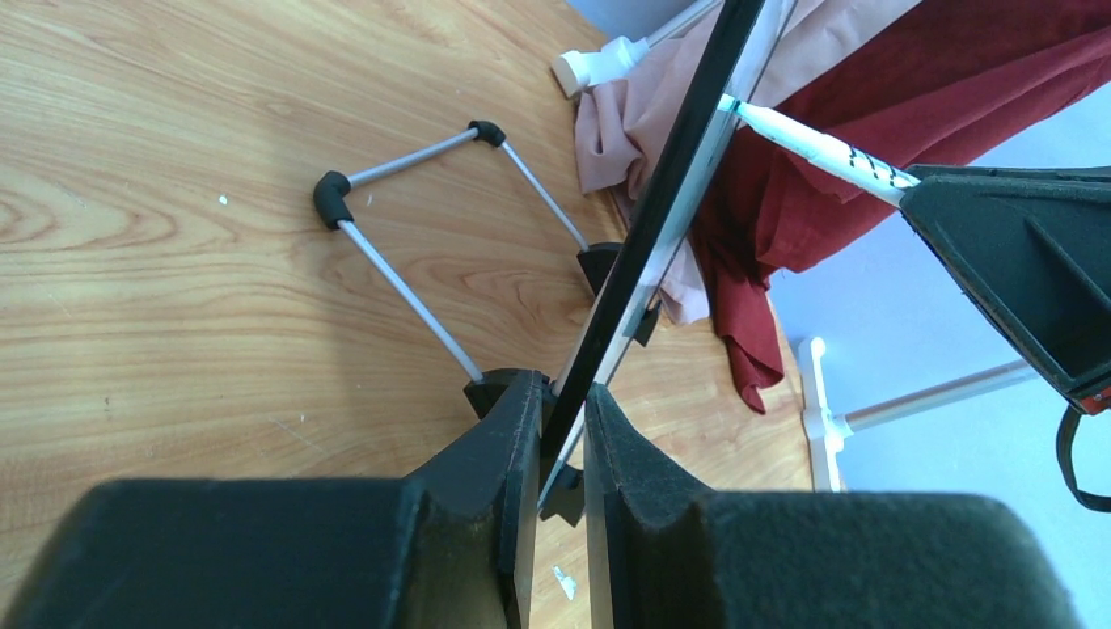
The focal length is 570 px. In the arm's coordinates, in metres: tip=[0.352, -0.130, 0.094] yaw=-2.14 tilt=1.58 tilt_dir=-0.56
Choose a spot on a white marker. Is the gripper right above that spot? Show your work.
White marker: at (843, 160)
Going straight down, the gripper lands at: (370, 479)
Error right in the image ≈ 0.040 m
Error up in the image ≈ 0.074 m
Image right, in the arm's axes = (cos(yaw), sin(yaw)) = (cos(-2.14), sin(-2.14)) = (-0.539, -0.842)
Image up, in the arm's axes = (-sin(yaw), cos(yaw)) = (0.842, -0.539)
Move = error right * image right + error up * image up = 0.040 * (-0.539, -0.842) + 0.074 * (0.842, -0.539) = (0.041, -0.074) m
Goal = tip + move = (0.352, -0.130) + (0.041, -0.074) = (0.393, -0.204) m
Length of the move = sqrt(0.041^2 + (-0.074)^2) = 0.085 m
Lined up (within 0.02 m)? 0.085 >= 0.02, so no
